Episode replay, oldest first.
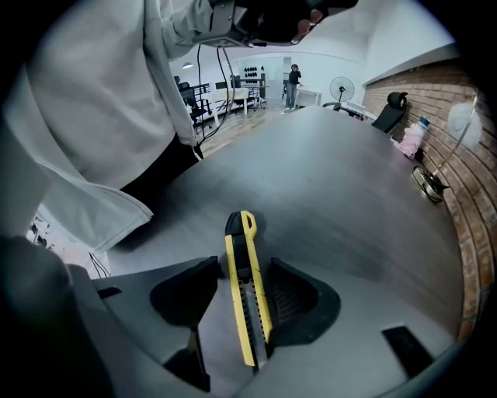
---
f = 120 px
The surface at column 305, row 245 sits 11.3 centimetres from the camera.
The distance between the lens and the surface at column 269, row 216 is 13.9 centimetres.
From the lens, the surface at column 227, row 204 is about 15.4 centimetres away.
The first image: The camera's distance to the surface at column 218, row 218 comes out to 14.1 centimetres.
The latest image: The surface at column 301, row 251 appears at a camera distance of 11.0 centimetres.
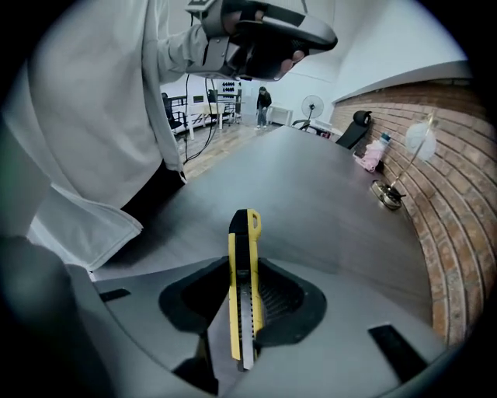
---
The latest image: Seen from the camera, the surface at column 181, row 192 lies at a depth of 23.6 centimetres.
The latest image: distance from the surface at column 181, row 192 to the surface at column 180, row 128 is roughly 335.6 centimetres
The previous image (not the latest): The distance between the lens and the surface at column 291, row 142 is 25.5 centimetres.
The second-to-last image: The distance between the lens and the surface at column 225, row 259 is 11.2 centimetres.
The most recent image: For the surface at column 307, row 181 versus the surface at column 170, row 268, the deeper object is the surface at column 307, row 181.
